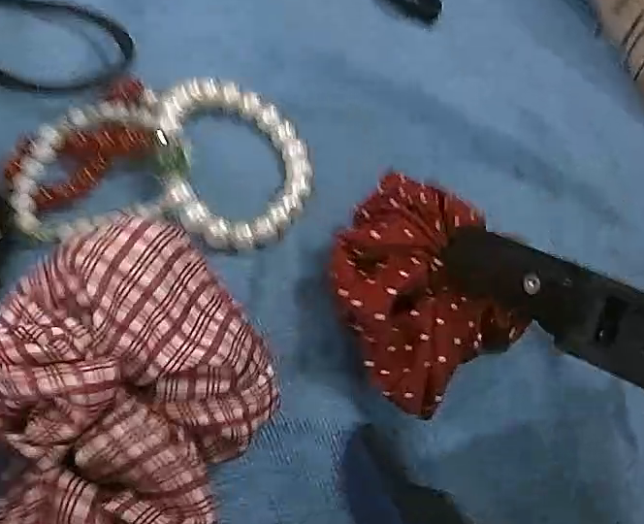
Along the viewing direction, how far away is the surface at (321, 58)?
27.7cm
Quick one: the surface at (529, 292) or the surface at (210, 47), which is farther out from the camera?
the surface at (210, 47)
quick q: the surface at (117, 365) farther from cam than the surface at (551, 204)?
no
What's the camera's distance to the surface at (595, 203)?
32.2cm
If I'm looking through this camera, how far away is the surface at (173, 7)?
24.9cm
How far is the surface at (117, 365) away from the surface at (595, 203)?
29.4cm
